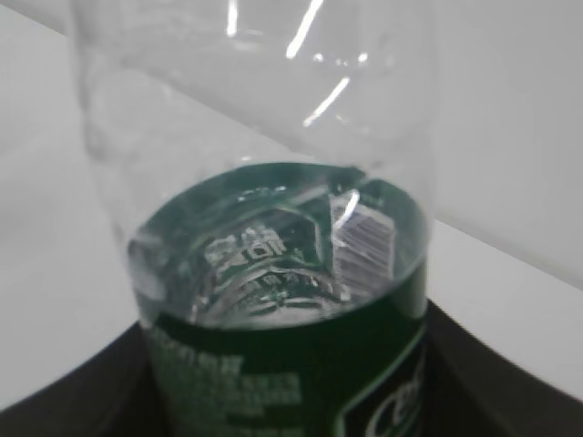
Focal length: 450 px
Q: How far back from the lens is the surface at 511,71?
A: 0.11 m
B: 0.19 m
C: 0.58 m
D: 0.33 m
A: D
Q: How far is the surface at 565,307 located from the surface at 76,350?
A: 0.29 m
B: 0.14 m
C: 0.20 m
D: 0.41 m
A: D
Q: From this vantage point, how far off is the surface at 565,307?
A: 0.65 m
B: 1.03 m
C: 0.41 m
A: C
Q: Is it more than 0.4 m from the camera to the surface at 125,298?
A: Yes
B: No
A: B
Q: closest to cam between the surface at 76,350 and the surface at 113,248?
A: the surface at 113,248
B: the surface at 76,350
A: B
Q: Between the surface at 511,71 and the surface at 527,287, what's the distance?
A: 0.12 m
B: 0.21 m
A: B
